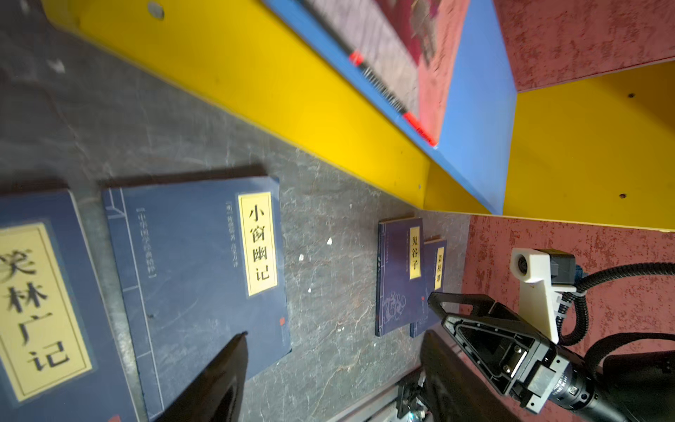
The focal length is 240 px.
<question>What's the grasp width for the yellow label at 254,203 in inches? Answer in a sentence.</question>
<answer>A grasp on the yellow label at 254,203 requires a jaw opening of about 1.2 in.</answer>
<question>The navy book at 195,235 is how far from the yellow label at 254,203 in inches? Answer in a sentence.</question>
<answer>The distance of the yellow label at 254,203 from the navy book at 195,235 is about 2.1 in.</answer>
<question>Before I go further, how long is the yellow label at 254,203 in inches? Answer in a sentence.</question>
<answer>At full length, the yellow label at 254,203 measures close to 3.6 in.</answer>
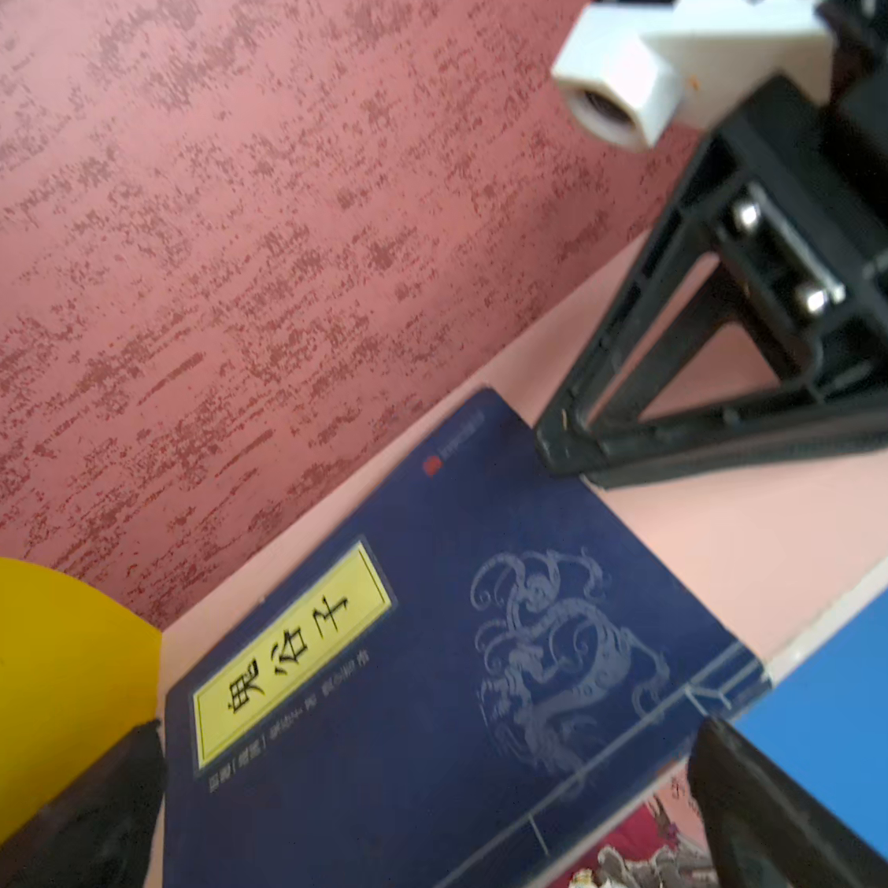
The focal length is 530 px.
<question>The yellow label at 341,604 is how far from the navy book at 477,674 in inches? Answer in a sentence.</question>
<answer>The distance of the navy book at 477,674 from the yellow label at 341,604 is about 2.6 in.</answer>
